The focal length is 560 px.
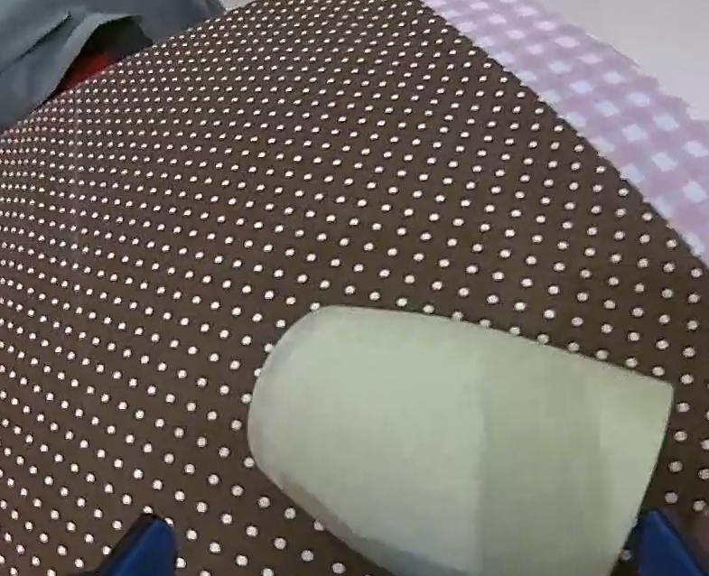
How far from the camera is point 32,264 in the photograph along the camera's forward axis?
30.1cm

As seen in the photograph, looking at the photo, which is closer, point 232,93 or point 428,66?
point 428,66

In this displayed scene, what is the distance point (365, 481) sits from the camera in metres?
0.129

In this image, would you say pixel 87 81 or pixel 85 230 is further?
pixel 87 81

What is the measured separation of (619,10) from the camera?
1.640 metres

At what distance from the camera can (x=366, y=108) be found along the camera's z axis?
307 millimetres

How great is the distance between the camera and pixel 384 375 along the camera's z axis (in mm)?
137

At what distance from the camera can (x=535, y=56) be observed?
0.312 metres

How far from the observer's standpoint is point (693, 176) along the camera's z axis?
0.237 meters

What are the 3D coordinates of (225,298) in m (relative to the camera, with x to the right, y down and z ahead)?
(-0.059, 0.004, 0.248)

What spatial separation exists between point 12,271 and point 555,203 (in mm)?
313

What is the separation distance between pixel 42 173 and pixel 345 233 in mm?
254

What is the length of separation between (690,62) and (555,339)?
172.7 cm

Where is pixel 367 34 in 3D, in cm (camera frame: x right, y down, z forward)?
(0.6, -17.6, 35.9)

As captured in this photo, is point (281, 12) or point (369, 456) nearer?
point (369, 456)

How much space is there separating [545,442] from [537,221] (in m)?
0.146

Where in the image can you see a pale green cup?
(471, 477)

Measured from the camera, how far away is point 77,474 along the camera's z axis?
21.4 centimetres
